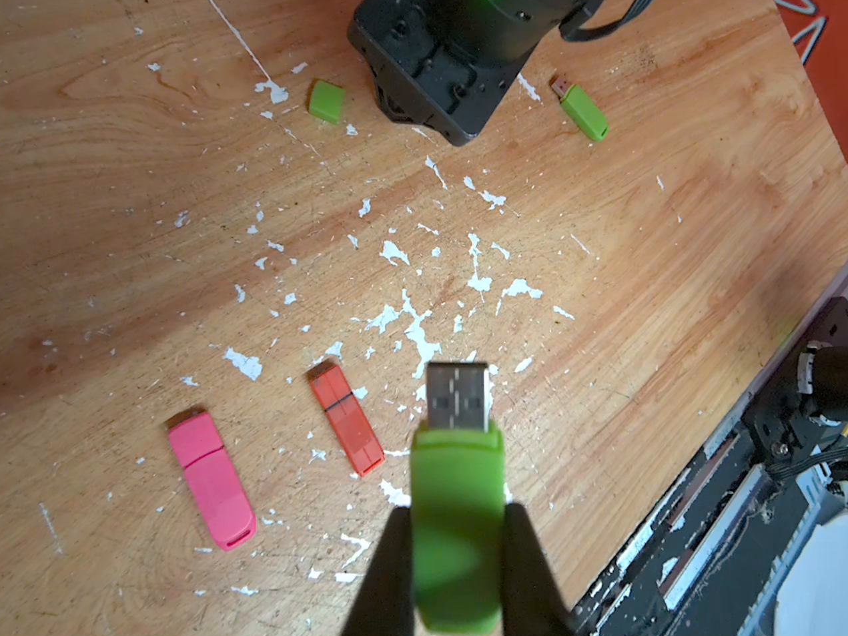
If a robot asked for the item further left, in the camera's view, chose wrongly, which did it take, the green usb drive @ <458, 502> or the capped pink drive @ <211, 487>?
The green usb drive.
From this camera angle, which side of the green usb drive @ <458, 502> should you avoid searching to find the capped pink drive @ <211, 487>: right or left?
Right.
